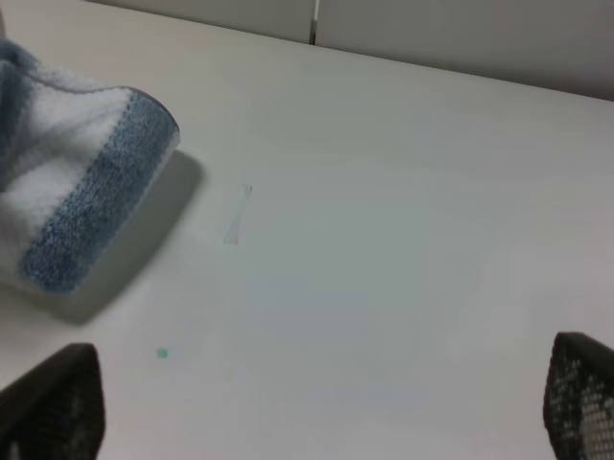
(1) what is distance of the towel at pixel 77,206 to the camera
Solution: Depth: 395 mm.
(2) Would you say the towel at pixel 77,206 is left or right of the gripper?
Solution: Looks like left.
